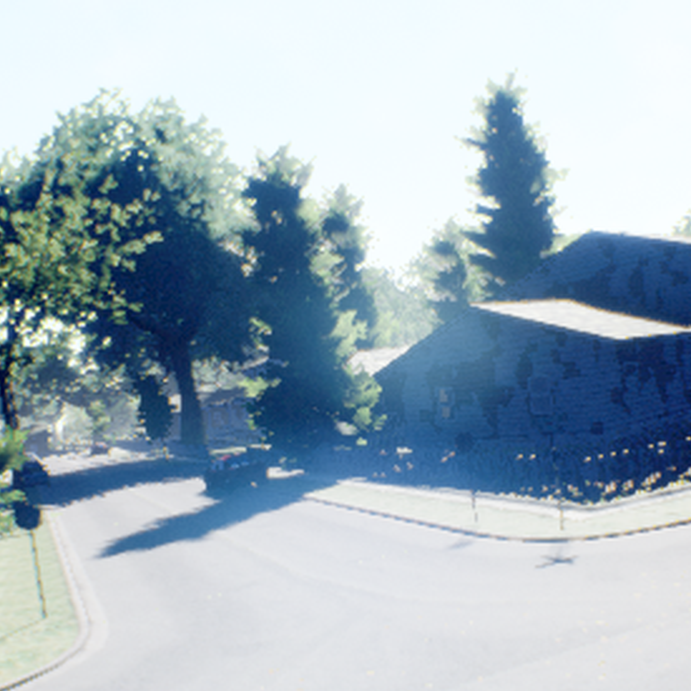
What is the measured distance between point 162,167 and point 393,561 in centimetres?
5740

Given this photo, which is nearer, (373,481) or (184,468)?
(373,481)

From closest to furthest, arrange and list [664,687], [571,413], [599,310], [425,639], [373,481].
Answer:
1. [664,687]
2. [425,639]
3. [571,413]
4. [373,481]
5. [599,310]

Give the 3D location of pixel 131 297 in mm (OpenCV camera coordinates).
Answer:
(-17062, -3494, 66886)

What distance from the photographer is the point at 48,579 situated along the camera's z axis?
67.7 feet

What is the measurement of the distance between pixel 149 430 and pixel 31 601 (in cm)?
4917

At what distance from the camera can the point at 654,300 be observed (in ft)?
125

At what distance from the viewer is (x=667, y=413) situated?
32.9 metres

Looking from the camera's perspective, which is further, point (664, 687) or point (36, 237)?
point (36, 237)

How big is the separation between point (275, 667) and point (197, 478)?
37.5 metres

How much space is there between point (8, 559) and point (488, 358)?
764 inches

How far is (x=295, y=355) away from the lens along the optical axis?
1539 inches

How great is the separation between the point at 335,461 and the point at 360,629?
81.5 feet

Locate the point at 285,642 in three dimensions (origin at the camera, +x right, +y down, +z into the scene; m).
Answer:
(-0.94, 4.74, 12.42)

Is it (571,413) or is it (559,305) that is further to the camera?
(559,305)

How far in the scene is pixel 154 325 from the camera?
7332cm

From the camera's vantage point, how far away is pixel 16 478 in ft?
133

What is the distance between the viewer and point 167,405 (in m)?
66.8

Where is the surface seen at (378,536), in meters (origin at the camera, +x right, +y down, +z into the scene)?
(0.89, 5.04, 20.53)

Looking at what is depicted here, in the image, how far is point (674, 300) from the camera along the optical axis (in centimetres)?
3747

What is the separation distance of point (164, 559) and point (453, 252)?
53.5m

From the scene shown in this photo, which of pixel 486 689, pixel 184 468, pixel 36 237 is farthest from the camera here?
pixel 184 468

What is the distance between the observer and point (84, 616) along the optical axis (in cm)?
1583
